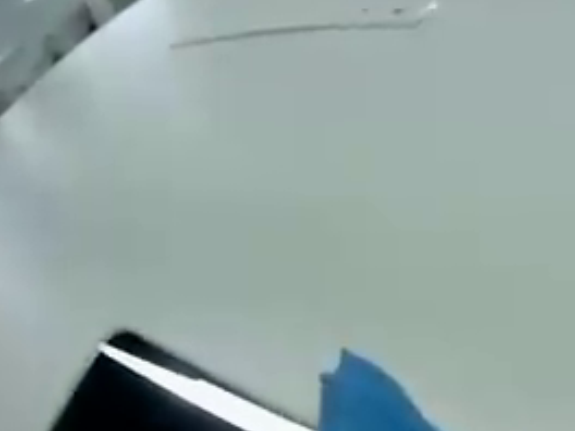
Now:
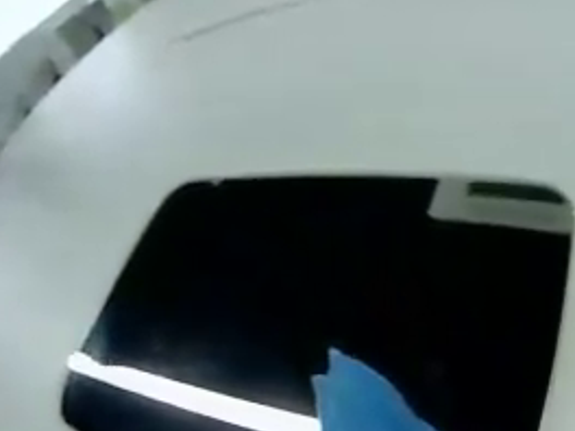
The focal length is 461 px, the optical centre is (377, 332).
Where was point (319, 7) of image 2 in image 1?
[353, 44]
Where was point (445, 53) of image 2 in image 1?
[511, 190]
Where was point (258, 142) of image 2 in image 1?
[230, 286]
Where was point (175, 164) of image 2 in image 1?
[131, 273]
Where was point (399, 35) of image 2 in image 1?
[451, 132]
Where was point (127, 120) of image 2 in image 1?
[101, 158]
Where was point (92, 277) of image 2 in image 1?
[28, 414]
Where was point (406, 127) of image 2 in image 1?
[434, 341]
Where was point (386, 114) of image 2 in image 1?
[410, 301]
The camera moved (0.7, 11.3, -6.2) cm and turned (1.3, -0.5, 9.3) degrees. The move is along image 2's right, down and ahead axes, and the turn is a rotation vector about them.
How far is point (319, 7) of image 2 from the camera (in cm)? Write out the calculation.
Same point in image 1: (353, 44)
Lens distortion: too large to triangulate
Estimated depth ≈ 37.2 cm
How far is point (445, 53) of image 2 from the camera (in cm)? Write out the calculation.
Same point in image 1: (511, 190)
Lens distortion: too large to triangulate
Estimated depth ≈ 26.0 cm
